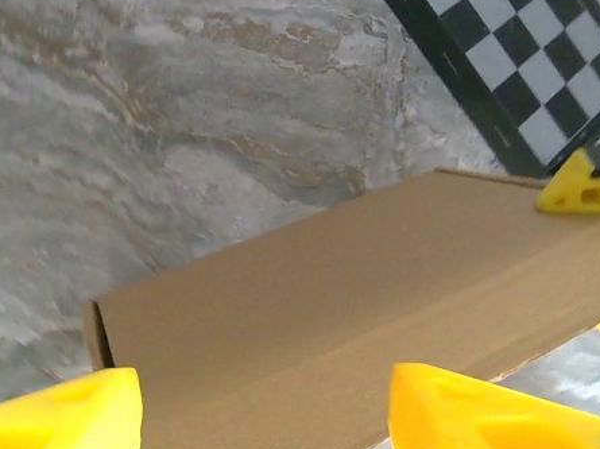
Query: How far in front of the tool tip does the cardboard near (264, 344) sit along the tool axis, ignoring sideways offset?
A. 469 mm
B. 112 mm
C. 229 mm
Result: B
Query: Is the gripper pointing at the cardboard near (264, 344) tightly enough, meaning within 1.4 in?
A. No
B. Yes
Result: A
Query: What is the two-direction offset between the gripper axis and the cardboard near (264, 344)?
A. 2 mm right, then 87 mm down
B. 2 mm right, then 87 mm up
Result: A
